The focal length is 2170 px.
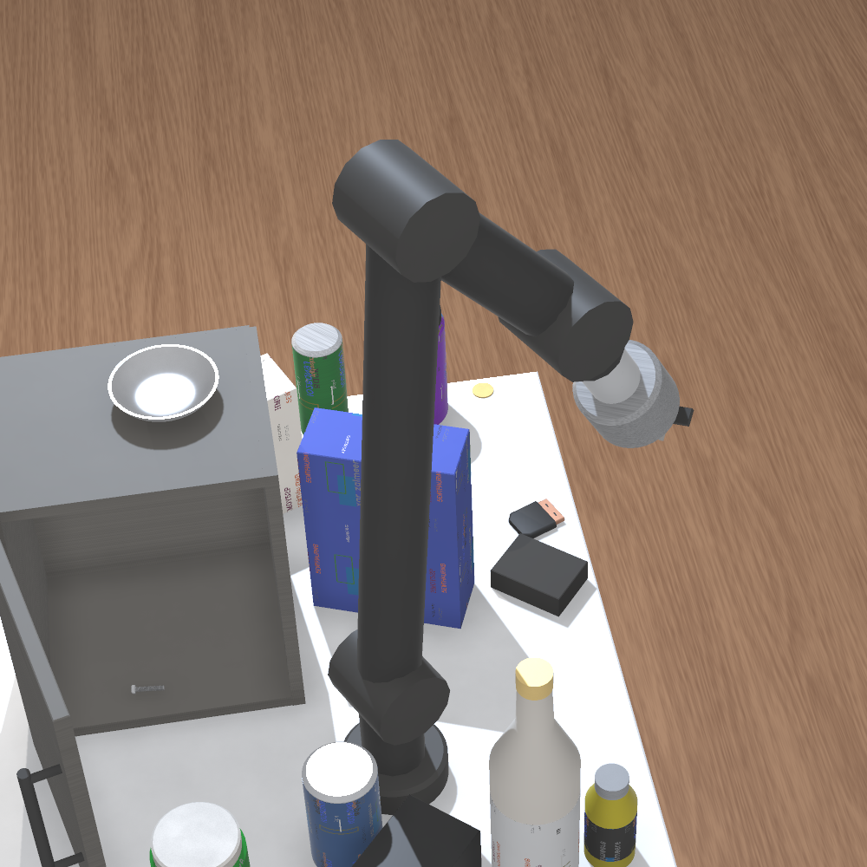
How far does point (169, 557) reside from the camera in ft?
7.25

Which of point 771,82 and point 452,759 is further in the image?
point 771,82

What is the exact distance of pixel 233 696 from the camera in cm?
208.4

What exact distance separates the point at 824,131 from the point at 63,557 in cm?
211.3

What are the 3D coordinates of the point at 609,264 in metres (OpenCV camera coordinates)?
(0.295, -0.282, 3.635)

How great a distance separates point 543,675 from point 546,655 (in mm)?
407

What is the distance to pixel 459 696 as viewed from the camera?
2.09 meters

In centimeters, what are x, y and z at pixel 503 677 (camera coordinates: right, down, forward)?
(6.8, 23.6, 210.6)

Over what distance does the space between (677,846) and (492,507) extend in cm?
73.6

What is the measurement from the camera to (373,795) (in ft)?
6.17

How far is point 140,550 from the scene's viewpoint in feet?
7.20

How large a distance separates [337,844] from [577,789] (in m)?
0.23

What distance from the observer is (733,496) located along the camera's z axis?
323.8cm

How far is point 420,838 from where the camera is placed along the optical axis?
1890mm

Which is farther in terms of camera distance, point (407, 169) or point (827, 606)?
point (827, 606)

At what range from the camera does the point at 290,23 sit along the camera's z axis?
419.0cm

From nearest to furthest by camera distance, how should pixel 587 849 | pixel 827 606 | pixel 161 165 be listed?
pixel 587 849 → pixel 827 606 → pixel 161 165

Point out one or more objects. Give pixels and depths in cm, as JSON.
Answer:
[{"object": "can", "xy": [341, 803], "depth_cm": 186.1}]
